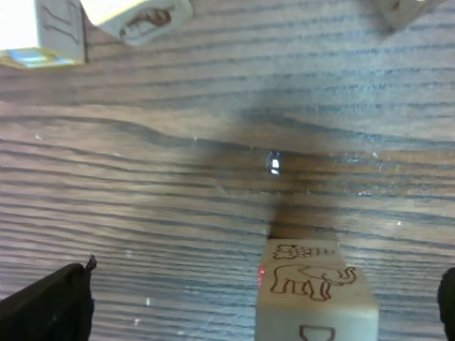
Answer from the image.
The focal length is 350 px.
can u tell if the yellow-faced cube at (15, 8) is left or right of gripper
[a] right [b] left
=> b
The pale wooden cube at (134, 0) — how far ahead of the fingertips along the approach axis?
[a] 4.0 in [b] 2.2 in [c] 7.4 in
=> b
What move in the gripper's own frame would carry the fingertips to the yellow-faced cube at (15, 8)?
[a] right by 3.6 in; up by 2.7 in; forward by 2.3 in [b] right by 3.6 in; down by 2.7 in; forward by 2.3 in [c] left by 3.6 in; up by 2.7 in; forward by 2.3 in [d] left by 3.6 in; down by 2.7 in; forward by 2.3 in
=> c
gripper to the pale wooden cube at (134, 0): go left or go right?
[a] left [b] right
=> a
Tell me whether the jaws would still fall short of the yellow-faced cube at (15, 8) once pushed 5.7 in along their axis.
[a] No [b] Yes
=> a
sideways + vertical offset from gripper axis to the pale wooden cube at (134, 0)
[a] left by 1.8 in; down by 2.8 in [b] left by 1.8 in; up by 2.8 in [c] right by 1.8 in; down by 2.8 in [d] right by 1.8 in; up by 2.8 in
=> b
